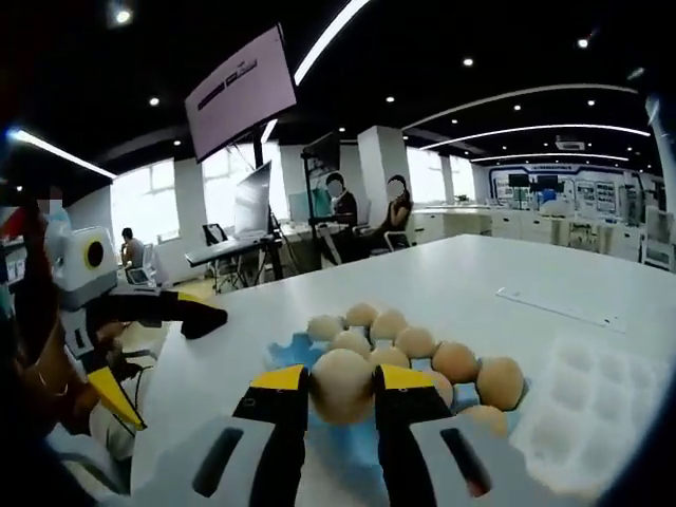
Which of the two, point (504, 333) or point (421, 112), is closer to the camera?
point (504, 333)

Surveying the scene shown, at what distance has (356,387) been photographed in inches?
4.00

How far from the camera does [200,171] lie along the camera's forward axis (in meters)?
3.709

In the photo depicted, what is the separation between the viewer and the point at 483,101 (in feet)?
8.357

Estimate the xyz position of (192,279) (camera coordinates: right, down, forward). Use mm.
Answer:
(-3137, 363, 3948)

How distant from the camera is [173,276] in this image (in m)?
3.717

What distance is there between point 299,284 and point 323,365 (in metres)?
0.454

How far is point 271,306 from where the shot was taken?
1.430ft

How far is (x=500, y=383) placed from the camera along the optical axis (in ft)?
0.377

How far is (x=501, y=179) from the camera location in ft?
17.866

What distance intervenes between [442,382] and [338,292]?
0.364 metres

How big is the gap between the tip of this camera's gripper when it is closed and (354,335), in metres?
0.082

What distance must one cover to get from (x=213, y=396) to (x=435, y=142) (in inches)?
259.27

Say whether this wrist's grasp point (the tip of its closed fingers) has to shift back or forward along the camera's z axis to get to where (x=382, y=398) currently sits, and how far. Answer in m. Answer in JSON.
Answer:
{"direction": "back", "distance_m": 0.050}

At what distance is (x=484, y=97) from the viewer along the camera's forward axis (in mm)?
2482

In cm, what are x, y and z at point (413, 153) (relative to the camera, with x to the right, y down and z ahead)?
(195.1, -294.4, 532.1)

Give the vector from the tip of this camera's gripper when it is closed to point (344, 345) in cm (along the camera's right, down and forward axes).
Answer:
(-0.8, 2.5, 7.5)

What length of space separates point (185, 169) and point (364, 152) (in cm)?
390.9

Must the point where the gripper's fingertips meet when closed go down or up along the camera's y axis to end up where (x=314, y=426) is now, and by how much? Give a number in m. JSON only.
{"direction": "down", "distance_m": 0.089}

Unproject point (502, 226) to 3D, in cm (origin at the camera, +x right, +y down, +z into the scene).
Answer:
(190.5, -42.3, 212.4)

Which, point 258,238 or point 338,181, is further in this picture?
point 338,181

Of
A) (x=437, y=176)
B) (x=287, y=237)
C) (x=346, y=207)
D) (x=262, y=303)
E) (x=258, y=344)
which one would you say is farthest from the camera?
(x=437, y=176)

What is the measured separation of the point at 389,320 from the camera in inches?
9.18

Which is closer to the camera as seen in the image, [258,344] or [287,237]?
[258,344]

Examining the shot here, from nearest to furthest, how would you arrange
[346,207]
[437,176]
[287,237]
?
[287,237] → [346,207] → [437,176]

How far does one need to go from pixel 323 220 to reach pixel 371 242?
2.353 ft

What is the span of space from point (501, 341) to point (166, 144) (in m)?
5.095
